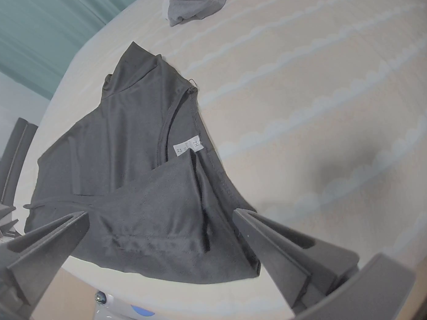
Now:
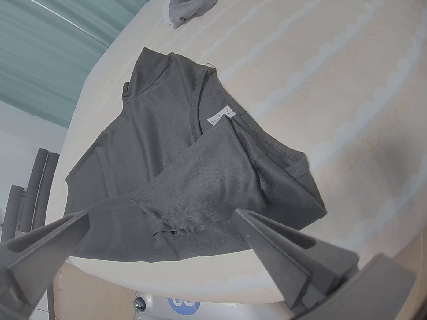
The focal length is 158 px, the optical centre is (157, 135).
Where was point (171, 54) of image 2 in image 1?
[158, 56]
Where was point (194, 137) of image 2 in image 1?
[158, 161]
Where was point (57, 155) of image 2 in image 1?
[35, 127]
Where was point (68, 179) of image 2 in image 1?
[40, 161]
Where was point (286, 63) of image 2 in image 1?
[272, 105]
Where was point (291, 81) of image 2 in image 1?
[271, 128]
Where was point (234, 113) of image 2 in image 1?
[201, 147]
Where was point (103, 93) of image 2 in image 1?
[87, 78]
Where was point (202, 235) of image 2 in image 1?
[145, 258]
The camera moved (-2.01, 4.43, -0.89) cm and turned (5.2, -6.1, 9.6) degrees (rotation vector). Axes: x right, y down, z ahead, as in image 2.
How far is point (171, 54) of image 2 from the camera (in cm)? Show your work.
In image 1: (158, 56)
Lens distortion: too large to triangulate
Depth by eye ≈ 31.2 cm
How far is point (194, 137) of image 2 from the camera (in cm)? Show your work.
In image 1: (158, 161)
Lens distortion: small
Without the rotation = (158, 161) rotated by (-5.2, 6.1, -9.6) degrees = (181, 174)
Shift in y = 174 - 137 = 37 px
Pixels from centre = 174 - 135 = 39 px
Depth = (focal length · move down - pixels from centre · move ahead) / shift = (158 · 4.43 - 39 · (-0.89)) / 37 = (699.94 - (-34.71)) / 37 = 734.65 / 37 = 19.9 cm
